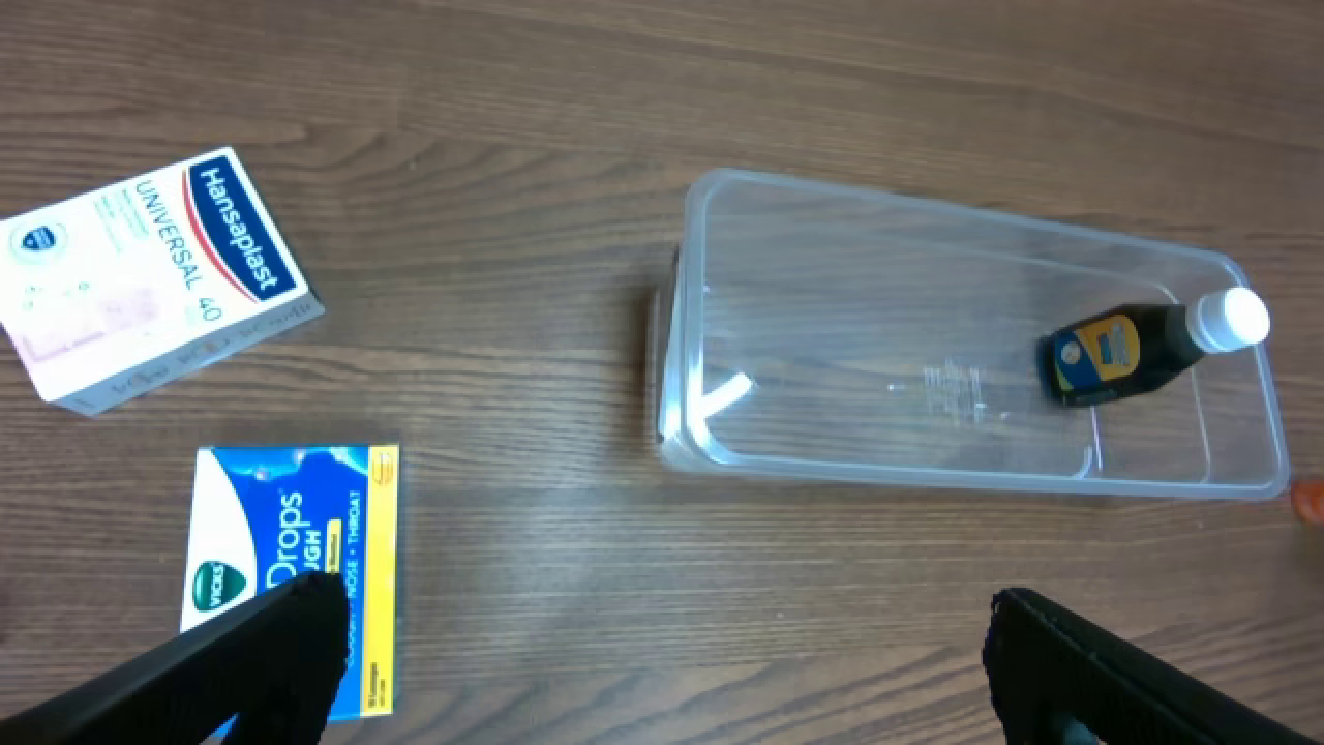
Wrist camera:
How wide does the bottle near 1124,350 measure, in centimeters? Digits only.
4.4
